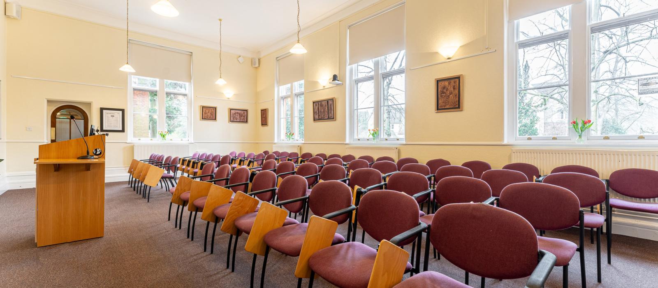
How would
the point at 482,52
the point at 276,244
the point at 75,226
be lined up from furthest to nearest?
1. the point at 482,52
2. the point at 75,226
3. the point at 276,244

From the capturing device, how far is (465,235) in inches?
60.1

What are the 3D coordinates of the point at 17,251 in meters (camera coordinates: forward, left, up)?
(2.81, 3.16, -1.09)

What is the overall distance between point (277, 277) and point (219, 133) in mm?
8104

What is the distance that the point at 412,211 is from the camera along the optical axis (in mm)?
1813

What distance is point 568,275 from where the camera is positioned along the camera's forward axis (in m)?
2.30

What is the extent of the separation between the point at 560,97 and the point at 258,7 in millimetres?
6549

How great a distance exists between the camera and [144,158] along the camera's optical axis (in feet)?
26.1

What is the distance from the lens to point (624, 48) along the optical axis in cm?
361

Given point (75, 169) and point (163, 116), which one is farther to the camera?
point (163, 116)

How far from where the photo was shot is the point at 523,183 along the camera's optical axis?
2.12 m

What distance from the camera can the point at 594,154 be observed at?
3.54m

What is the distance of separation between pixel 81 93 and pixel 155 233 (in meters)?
6.25

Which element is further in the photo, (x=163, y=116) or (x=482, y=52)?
(x=163, y=116)

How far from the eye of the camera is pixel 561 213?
1945 mm

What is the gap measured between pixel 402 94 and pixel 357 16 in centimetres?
232

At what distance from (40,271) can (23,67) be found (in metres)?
6.90

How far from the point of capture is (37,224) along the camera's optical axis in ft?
9.46

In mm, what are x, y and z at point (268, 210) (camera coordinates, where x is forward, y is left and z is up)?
(2146, 471, -513)

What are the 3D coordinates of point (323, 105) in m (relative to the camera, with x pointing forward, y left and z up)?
(7.61, 0.16, 1.07)

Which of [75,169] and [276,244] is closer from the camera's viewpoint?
[276,244]

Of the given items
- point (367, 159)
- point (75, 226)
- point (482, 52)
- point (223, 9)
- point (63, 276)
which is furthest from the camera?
point (223, 9)

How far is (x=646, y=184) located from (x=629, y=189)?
0.15 meters
